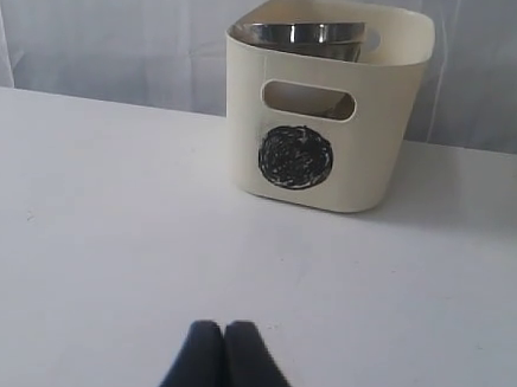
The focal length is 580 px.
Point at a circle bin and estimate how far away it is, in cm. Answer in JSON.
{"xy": [316, 122], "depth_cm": 48.7}
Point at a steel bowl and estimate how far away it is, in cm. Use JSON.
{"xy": [337, 42], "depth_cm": 48.8}
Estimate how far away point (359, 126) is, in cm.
47.6
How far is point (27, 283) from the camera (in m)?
0.418
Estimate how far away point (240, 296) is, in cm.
42.0
